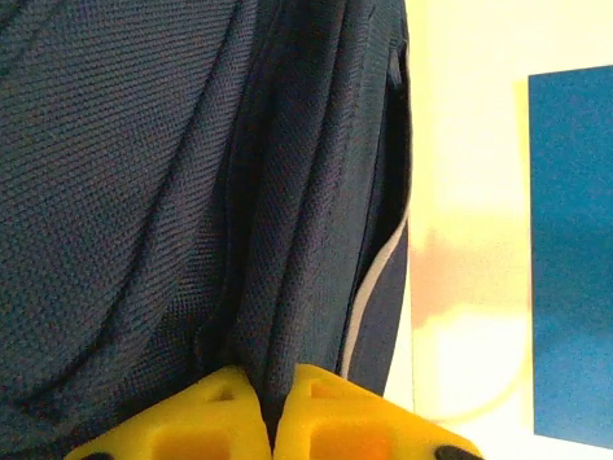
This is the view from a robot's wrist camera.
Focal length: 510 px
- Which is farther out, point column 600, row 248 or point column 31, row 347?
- Point column 600, row 248
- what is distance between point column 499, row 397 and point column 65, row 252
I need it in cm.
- 67.3 centimetres
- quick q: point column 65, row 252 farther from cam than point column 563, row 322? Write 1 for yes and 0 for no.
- 0
